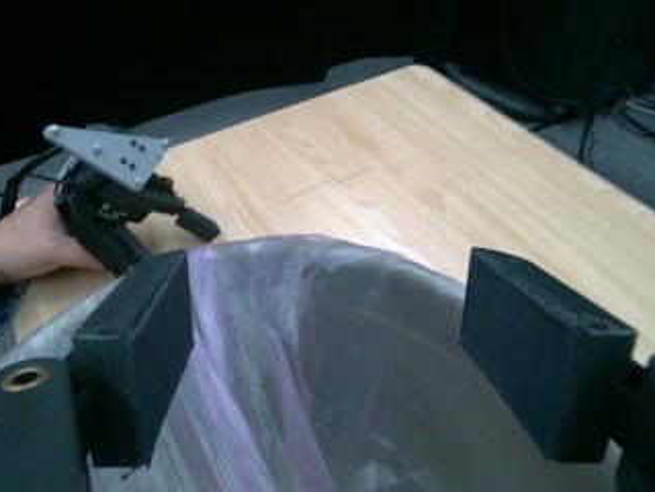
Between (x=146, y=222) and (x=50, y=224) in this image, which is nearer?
(x=50, y=224)

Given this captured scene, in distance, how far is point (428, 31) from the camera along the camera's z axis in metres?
1.567

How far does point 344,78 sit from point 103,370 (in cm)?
172.0

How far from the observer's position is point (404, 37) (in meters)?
1.729

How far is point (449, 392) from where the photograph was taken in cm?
17.5

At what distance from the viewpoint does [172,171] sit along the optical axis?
0.499 metres

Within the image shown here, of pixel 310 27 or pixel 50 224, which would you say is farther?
pixel 310 27

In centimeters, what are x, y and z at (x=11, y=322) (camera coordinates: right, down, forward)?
(-28.2, 6.9, 37.2)

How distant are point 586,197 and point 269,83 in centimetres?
129.0

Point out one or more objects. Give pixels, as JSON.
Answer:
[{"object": "bag", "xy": [297, 339]}]

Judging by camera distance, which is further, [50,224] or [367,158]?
[367,158]

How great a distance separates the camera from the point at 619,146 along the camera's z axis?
1639mm

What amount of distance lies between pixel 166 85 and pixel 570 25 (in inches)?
50.21

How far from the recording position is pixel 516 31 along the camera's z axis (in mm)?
1509

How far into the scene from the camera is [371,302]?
17.7 cm

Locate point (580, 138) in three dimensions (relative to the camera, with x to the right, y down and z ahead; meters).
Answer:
(0.899, -0.385, 1.662)

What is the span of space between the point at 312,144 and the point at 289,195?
93mm

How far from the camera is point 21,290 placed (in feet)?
1.261
